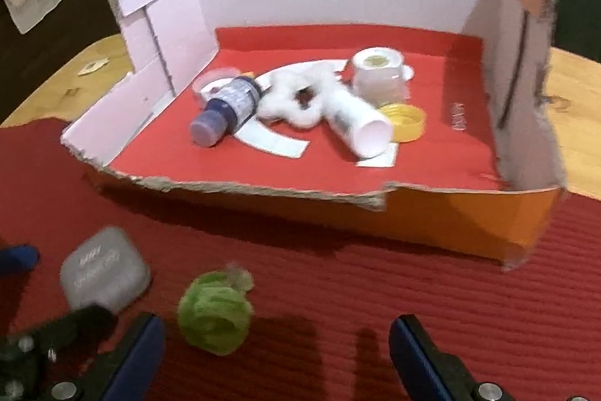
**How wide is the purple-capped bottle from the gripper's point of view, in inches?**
Looks like 1.2 inches.

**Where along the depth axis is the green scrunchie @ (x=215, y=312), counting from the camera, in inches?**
5.2 inches from the camera.

